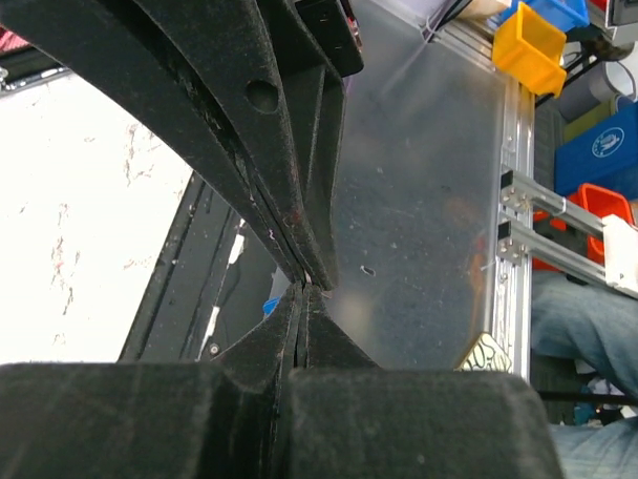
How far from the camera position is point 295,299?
128 mm

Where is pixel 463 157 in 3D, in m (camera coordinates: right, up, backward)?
(0.271, 0.155, -0.769)

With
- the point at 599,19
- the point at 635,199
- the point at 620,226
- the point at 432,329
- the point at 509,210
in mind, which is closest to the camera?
the point at 432,329

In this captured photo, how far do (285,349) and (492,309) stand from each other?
2.244ft

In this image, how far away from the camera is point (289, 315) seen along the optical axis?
0.112 meters

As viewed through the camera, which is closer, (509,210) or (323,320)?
(323,320)

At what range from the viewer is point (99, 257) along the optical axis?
0.464 meters

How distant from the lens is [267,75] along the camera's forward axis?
97 millimetres

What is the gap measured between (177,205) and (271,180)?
0.430 m

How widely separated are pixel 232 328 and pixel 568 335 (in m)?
0.704

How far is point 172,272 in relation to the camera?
495 mm

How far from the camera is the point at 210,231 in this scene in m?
0.526

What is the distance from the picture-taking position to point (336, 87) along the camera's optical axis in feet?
0.506

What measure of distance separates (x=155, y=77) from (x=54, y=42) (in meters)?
0.020

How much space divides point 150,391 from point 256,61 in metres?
0.080

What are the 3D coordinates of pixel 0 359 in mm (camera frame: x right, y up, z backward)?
(-314, -118, -401)

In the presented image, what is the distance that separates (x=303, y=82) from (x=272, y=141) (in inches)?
1.45

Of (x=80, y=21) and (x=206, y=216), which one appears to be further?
(x=206, y=216)

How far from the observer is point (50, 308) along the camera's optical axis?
0.430 metres

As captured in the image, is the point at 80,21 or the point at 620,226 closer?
the point at 80,21

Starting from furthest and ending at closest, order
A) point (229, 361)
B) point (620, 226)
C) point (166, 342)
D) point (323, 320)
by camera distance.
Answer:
point (620, 226) > point (166, 342) > point (323, 320) > point (229, 361)

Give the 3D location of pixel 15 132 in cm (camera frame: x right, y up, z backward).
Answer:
(-34.4, 12.0, -46.3)

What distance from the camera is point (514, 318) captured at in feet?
2.316
